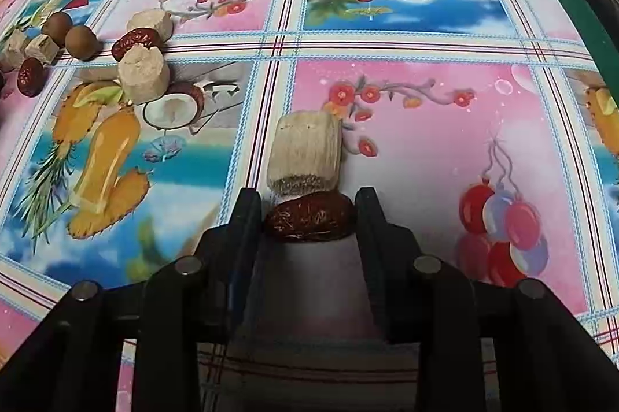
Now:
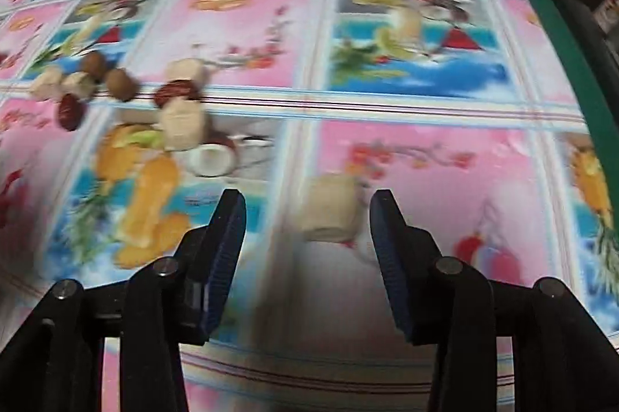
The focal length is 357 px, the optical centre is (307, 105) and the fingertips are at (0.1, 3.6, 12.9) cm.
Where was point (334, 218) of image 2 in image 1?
[310, 166]
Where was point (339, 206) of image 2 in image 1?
[317, 151]
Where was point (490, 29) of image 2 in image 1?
out of view
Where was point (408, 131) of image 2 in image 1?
[396, 67]
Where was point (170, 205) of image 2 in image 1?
[128, 163]
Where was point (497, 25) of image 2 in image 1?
out of view
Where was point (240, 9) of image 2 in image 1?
out of view
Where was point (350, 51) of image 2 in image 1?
out of view
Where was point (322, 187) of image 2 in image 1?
[296, 130]
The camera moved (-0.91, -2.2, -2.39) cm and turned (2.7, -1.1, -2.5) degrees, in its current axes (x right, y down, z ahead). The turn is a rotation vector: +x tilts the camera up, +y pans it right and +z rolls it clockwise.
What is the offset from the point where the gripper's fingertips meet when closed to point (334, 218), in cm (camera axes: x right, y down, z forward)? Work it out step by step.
Same point in image 1: (310, 166)
Lens distortion: too large to triangulate
Estimated depth: about 13.8 cm
Right of the camera: about 1.1 cm
Down from the camera: about 4.6 cm
From the fingertips = (right, down, depth) - fingertips = (1.1, 4.6, 13.8) - (0.1, 3.6, 12.9) = (1.0, 1.0, 0.9) cm
Between the fingers? maybe
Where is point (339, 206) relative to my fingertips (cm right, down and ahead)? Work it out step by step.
Same point in image 1: (317, 151)
Lens distortion: too large to triangulate
Estimated depth: about 14.0 cm
Right of the camera = (x - centre x) * depth / focal length = (339 - 307) * 14.0 / 357 = 1.3 cm
Down from the camera = (y - centre y) * depth / focal length = (206 - 105) * 14.0 / 357 = 4.0 cm
From the fingertips = (right, down, depth) - fingertips = (1.3, 4.0, 14.0) - (0.1, 3.6, 12.9) = (1.2, 0.4, 1.1) cm
Between the fingers? maybe
